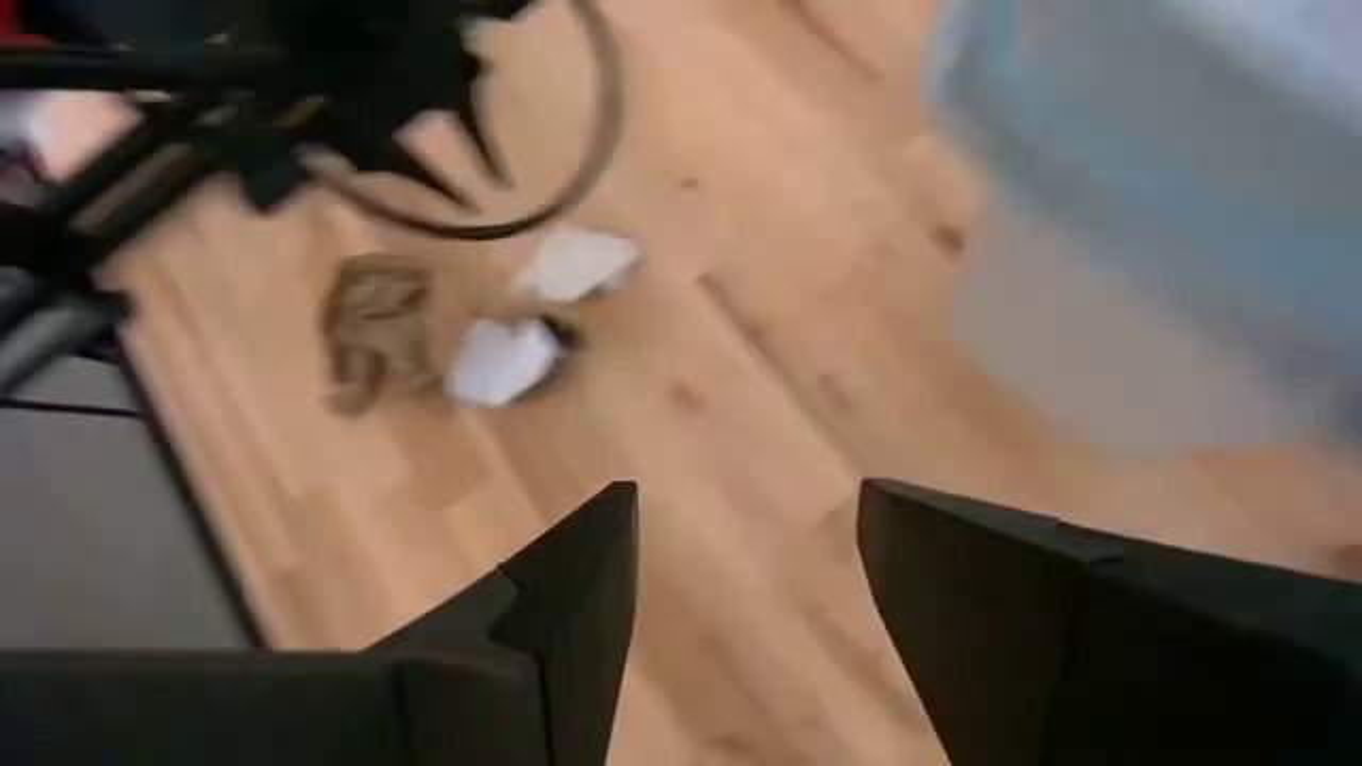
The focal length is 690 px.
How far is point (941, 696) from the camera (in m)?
0.081
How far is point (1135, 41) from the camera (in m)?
0.147
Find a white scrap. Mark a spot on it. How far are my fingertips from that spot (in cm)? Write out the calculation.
Where the fingertips would meet: pixel (751, 505), depth ~ 10.9 cm
White scrap: pixel (584, 262), depth ~ 44.5 cm
Forward = object depth - fingertip depth = 44.5 - 10.9 = 33.6 cm
Right of the fingertips ~ -7.5 cm
Down from the fingertips ~ -10.0 cm
Total distance = sqrt(forward**2 + right**2 + down**2) = sqrt(33.6**2 + (-7.5)**2 + (-10.0)**2) = 35.8 cm
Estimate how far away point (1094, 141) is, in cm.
17.1
